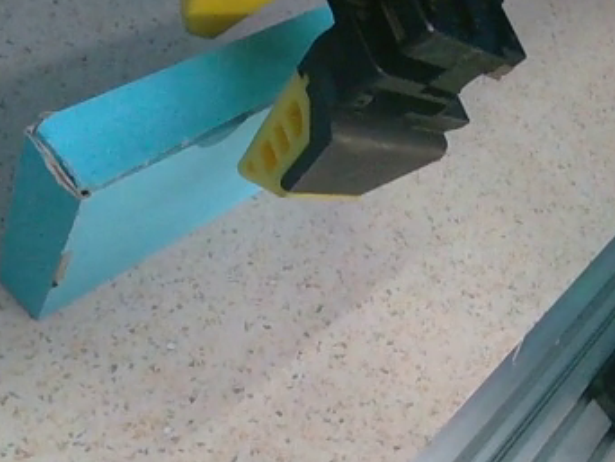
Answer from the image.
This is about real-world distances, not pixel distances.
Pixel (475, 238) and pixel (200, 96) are 0.261 meters apart.
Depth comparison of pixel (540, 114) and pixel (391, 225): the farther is pixel (540, 114).
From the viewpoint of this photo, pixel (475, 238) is 0.461 meters away.
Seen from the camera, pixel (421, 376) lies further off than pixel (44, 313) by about 0.080 meters.
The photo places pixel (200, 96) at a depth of 0.253 meters.
